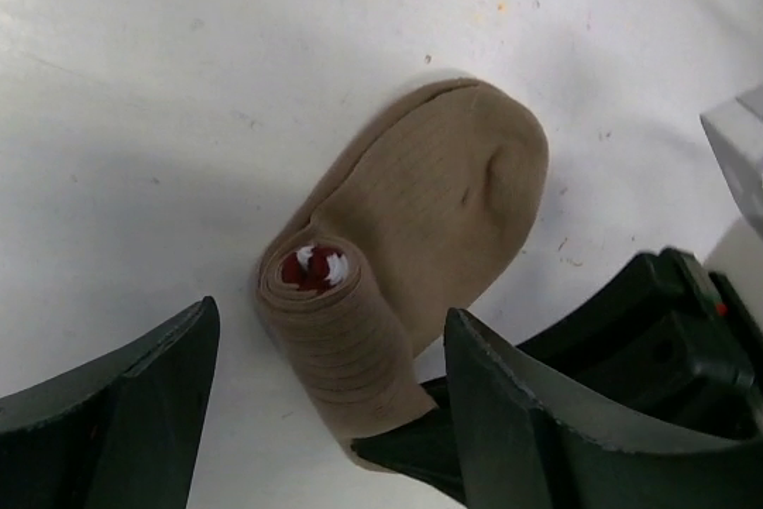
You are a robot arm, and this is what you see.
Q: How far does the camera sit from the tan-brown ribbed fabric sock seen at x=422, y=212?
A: It's roughly 20.3cm from the lens.
